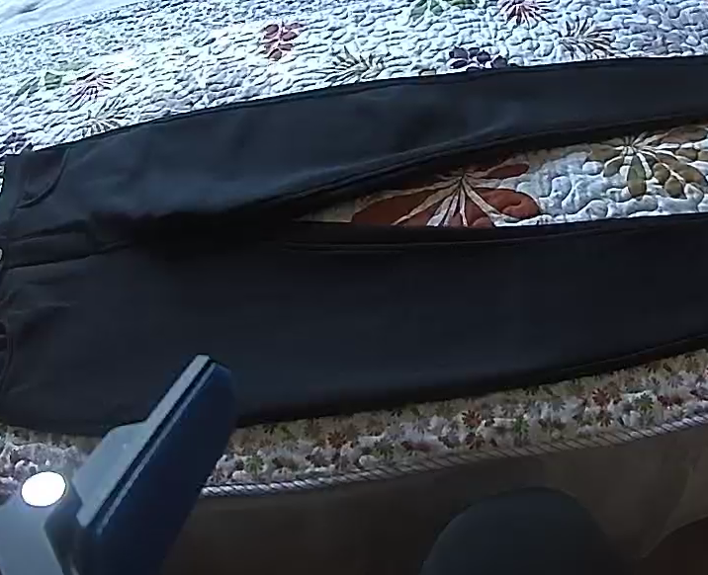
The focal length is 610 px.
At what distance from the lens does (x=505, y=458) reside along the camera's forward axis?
429 mm

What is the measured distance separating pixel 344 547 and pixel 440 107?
44.7cm

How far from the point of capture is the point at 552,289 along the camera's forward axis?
47.1 cm

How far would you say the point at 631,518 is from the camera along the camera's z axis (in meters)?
0.502

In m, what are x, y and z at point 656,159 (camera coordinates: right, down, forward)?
(0.290, -0.120, 0.523)

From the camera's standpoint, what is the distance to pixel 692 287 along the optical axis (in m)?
0.446

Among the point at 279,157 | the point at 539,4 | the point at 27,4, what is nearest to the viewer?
the point at 279,157

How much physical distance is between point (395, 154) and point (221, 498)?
1.154 ft

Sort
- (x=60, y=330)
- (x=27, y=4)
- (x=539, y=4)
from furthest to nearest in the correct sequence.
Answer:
(x=27, y=4) → (x=539, y=4) → (x=60, y=330)

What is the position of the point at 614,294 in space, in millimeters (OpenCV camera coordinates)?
(208, 10, 458)

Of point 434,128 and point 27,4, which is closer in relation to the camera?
point 434,128

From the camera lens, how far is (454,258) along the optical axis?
50.6cm

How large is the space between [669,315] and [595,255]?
8.3 centimetres

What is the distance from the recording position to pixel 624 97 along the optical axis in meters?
0.573

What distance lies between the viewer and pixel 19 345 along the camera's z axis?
522 millimetres

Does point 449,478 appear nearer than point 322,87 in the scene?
Yes

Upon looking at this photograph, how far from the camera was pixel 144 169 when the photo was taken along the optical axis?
2.076 feet

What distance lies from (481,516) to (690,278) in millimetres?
261

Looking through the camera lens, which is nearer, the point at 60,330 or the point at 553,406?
the point at 553,406

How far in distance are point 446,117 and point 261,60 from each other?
27.6cm

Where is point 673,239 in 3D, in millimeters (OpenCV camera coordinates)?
(276, -37, 473)

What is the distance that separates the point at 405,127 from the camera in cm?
60.0

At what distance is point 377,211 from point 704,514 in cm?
44.9
